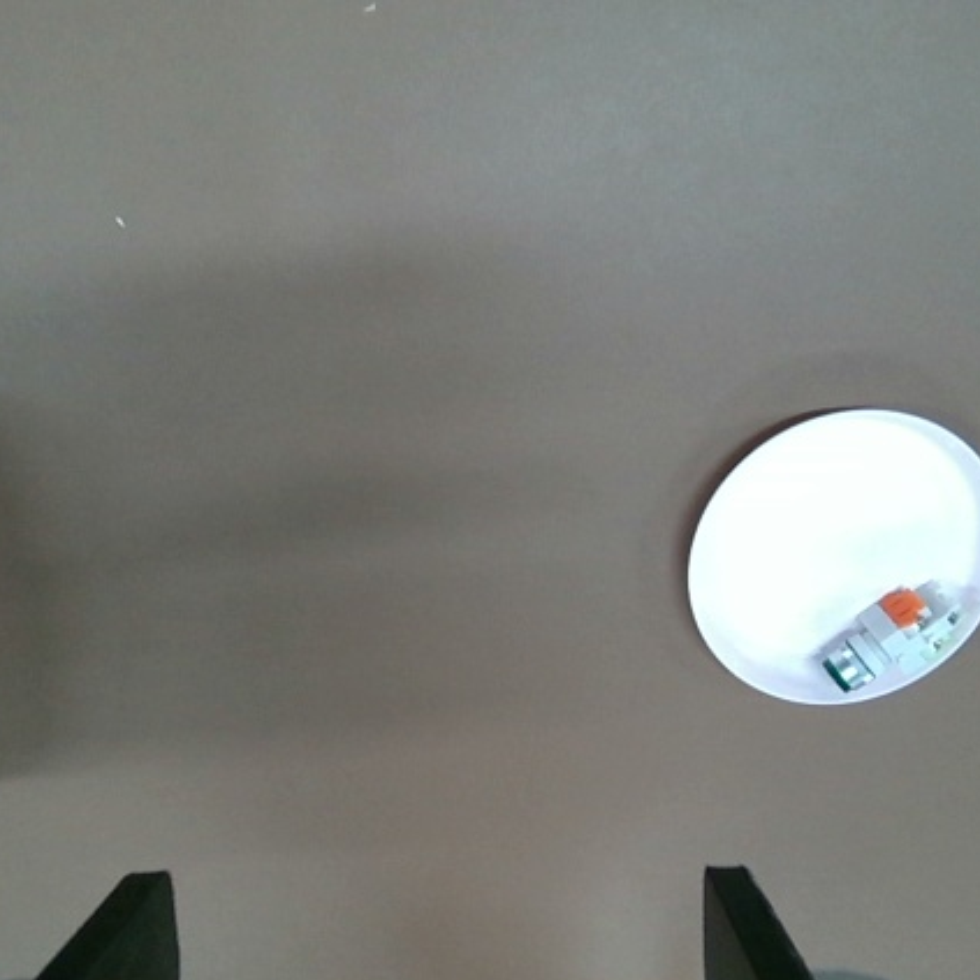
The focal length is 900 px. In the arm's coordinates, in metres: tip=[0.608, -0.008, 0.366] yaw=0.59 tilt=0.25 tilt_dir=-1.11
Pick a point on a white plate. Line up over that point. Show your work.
White plate: pixel (860, 503)
Spot straight below the gripper: (493, 431)
Error right in the image: about 0.215 m
Error up in the image: about -0.043 m
Image right, in the arm's axes = (cos(yaw), sin(yaw)) = (cos(0.59), sin(0.59)) = (0.831, 0.556)
Image up, in the arm's axes = (-sin(yaw), cos(yaw)) = (-0.556, 0.831)
Move = error right * image right + error up * image up = 0.215 * (0.831, 0.556) + (-0.043) * (-0.556, 0.831) = (0.203, 0.084) m
New position = tip + move = (0.608, -0.008) + (0.203, 0.084) = (0.811, 0.076) m
Distance to move = sqrt(0.203^2 + 0.084^2) = 0.220 m
Already lined up (within 0.02 m)? 0.220 >= 0.02, so no
